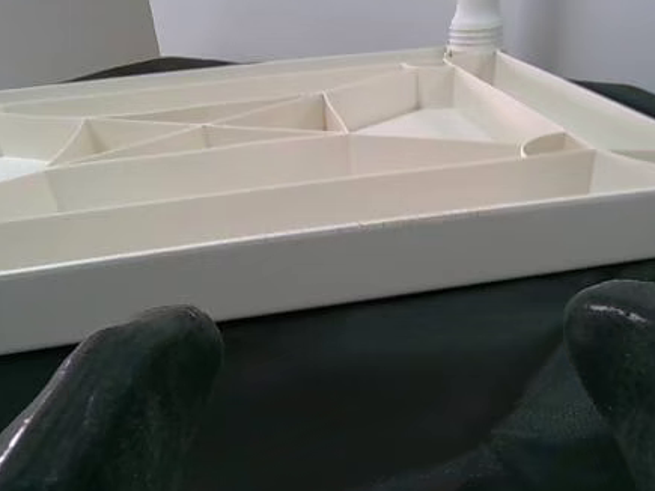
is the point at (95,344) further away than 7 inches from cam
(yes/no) no
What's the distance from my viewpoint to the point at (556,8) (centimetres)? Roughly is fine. It's about 55 centimetres away.
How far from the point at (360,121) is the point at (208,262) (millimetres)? roughly 235 millimetres
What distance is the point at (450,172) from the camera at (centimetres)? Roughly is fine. Approximately 24 centimetres.
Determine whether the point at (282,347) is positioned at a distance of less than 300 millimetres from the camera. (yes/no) yes
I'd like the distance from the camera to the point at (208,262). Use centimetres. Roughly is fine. It's about 20 centimetres away.
